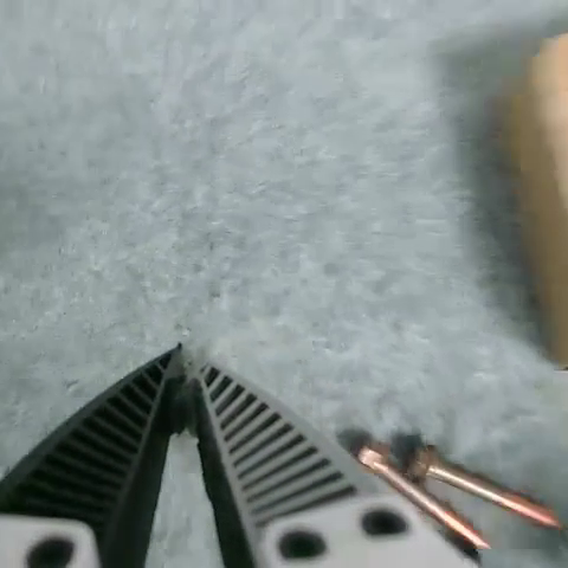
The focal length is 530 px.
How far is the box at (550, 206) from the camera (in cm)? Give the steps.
Physical span ≈ 15.1 cm
Edge pixels: (550, 38), (550, 354)
Apparent span = 354 − 38 = 316 px
Distance from the camera = focal length × physical span / apparent span = 530 × 15.1 / 316 = 25.3 cm
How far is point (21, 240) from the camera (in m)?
0.321
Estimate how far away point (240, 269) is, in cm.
29.9
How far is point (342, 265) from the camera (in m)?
0.292
